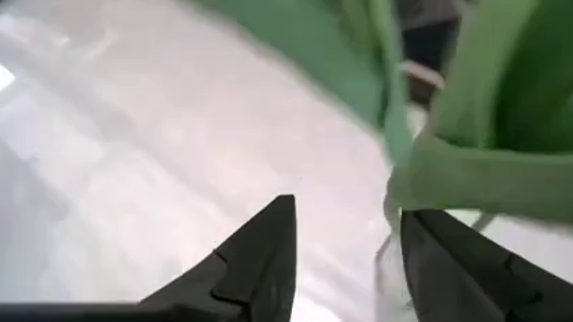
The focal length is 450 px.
For the log: distance between the spot at x=148, y=158 and the spot at x=274, y=228? Give it in inches. Digits only.
=> 14.7
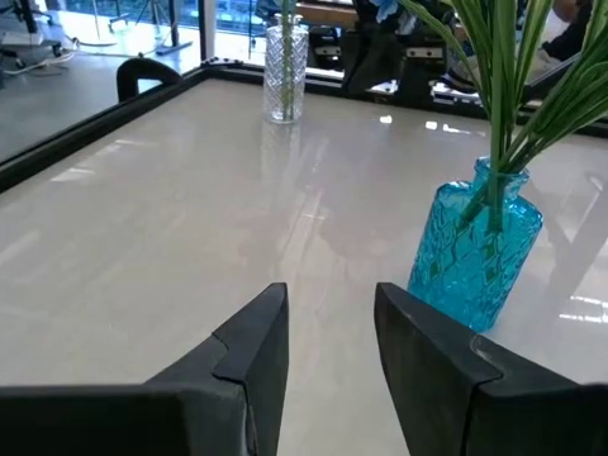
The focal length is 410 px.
For the log: distance between the spot at x=48, y=378 and the spot at x=502, y=112? Give it in inches. Digits only.
=> 11.4
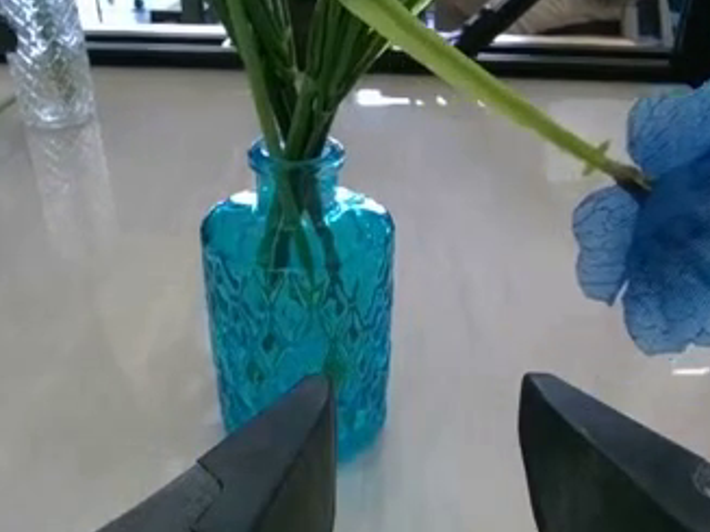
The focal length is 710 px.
For the log: distance between the spot at x=3, y=70 and the spot at x=320, y=1? Give it in inches. Digits only.
=> 23.2
